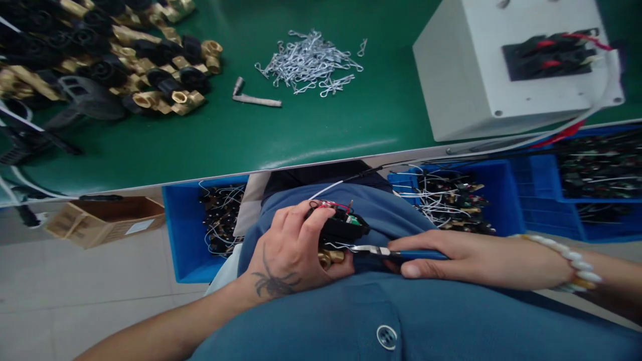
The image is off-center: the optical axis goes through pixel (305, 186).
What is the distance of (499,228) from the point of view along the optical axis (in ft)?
2.48

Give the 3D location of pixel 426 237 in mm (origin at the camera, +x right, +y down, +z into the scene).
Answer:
(119, 66, 156)

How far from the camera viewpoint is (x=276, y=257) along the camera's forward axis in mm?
148

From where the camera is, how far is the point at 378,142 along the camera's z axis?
0.748ft

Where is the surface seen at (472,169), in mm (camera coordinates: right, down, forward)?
(780, -108, 738)

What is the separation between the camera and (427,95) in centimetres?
22.4

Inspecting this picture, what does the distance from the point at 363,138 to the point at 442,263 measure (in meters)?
0.20

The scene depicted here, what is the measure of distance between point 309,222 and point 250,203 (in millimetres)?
380

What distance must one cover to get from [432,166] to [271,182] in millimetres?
713

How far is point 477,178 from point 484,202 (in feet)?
0.52

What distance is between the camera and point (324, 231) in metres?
0.16

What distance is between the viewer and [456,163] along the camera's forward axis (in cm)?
65.3

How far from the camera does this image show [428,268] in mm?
132

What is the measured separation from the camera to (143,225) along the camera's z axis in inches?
32.03

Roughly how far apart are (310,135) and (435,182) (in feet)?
2.70

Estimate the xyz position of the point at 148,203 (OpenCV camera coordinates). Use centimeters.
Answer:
(-106.6, 15.4, 107.3)

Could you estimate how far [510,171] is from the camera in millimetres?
701
